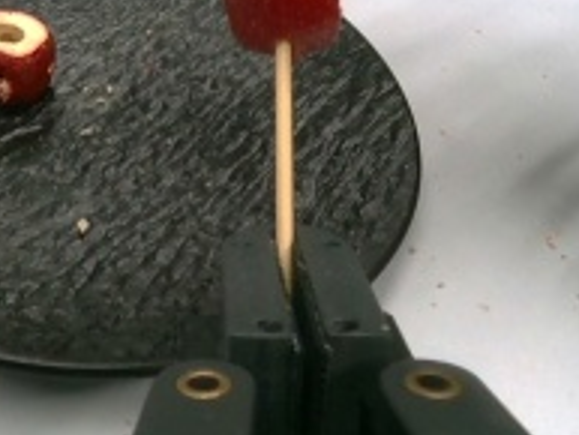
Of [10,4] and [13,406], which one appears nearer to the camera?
[13,406]

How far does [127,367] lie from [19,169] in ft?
0.26

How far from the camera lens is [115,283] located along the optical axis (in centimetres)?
16.9

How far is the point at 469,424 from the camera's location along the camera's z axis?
0.07 metres

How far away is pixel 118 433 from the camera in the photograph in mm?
156

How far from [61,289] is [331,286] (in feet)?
0.32

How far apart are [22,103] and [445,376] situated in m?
0.18

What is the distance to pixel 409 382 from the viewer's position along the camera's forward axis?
0.237 feet

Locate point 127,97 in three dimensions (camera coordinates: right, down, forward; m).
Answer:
(-0.057, -0.042, 0.224)

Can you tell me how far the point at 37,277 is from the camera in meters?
0.16

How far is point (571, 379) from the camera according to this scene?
0.20 meters

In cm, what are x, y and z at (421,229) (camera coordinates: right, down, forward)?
(4.5, 0.4, 23.2)

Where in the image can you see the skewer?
(283, 139)

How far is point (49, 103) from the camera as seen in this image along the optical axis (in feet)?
0.70

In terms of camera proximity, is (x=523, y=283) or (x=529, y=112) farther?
(x=529, y=112)

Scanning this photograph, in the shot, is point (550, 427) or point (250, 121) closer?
point (550, 427)

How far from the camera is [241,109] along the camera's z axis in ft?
0.77

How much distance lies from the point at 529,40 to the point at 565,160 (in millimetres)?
89
